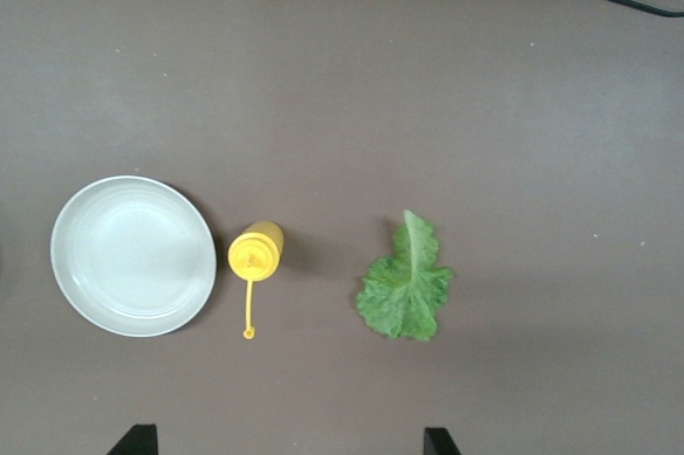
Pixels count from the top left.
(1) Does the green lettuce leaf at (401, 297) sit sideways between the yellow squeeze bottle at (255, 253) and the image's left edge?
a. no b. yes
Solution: a. no
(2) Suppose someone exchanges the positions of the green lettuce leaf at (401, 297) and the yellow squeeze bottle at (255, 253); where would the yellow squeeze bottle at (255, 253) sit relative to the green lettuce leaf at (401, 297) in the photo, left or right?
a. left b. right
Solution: b. right
